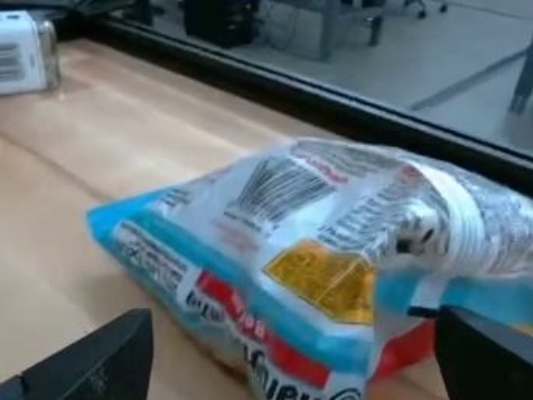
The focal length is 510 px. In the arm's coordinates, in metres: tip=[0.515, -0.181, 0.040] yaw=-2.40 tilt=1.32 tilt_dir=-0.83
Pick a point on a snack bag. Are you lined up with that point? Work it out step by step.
Snack bag: pixel (387, 276)
Where the gripper would land, going straight down: (305, 339)
Offset right in the picture ~ 0.019 m
Offset up in the picture ~ 0.011 m
Picture right, in the arm's axes = (cos(yaw), sin(yaw)) = (cos(-2.40), sin(-2.40)) = (-0.737, -0.675)
Picture up, in the arm's axes = (-sin(yaw), cos(yaw)) = (0.675, -0.737)
Move = offset right * picture right + offset up * picture up = 0.019 * (-0.737, -0.675) + 0.011 * (0.675, -0.737) = (-0.007, -0.021) m
Target = tip + move = (0.515, -0.181) + (-0.007, -0.021) = (0.508, -0.202) m
Distance to move = sqrt((-0.007)**2 + (-0.021)**2) = 0.022 m
Lined up (within 0.02 m)? 0.022 >= 0.02, so no
